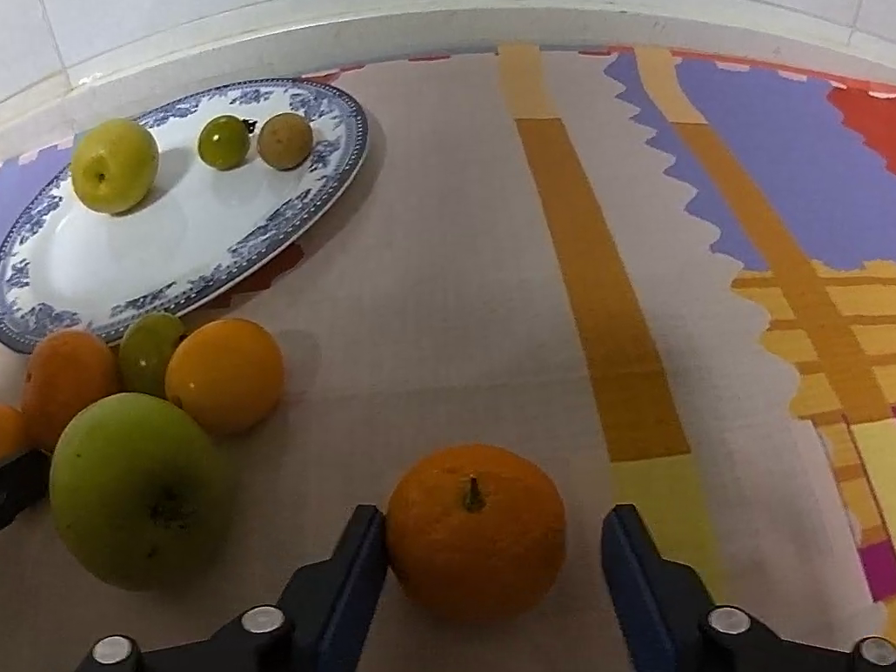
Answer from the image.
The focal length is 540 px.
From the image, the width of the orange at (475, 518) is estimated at 0.037 metres.
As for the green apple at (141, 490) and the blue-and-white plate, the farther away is the blue-and-white plate.
